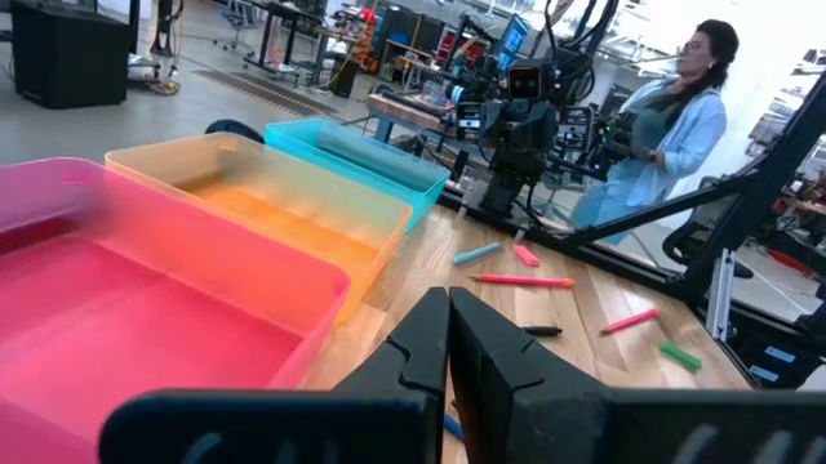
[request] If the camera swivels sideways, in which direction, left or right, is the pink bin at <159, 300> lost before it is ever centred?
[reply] Right
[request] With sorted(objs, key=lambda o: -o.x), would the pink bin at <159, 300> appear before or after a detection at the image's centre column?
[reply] After
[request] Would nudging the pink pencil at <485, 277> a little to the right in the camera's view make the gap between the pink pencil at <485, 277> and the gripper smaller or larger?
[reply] Larger
